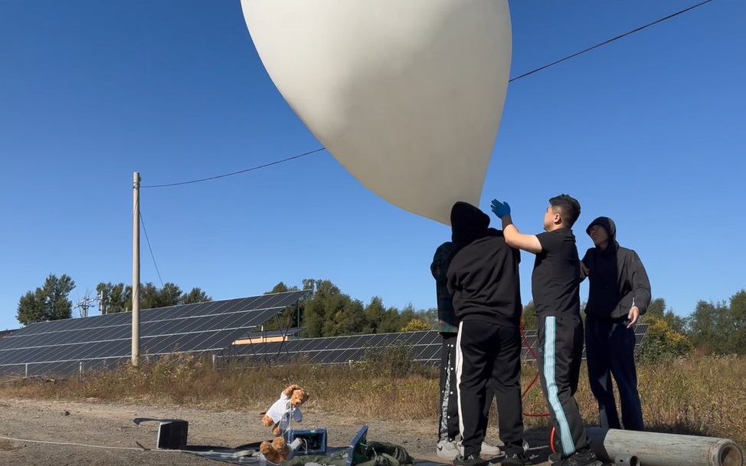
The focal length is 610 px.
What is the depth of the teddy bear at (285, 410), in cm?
387.1
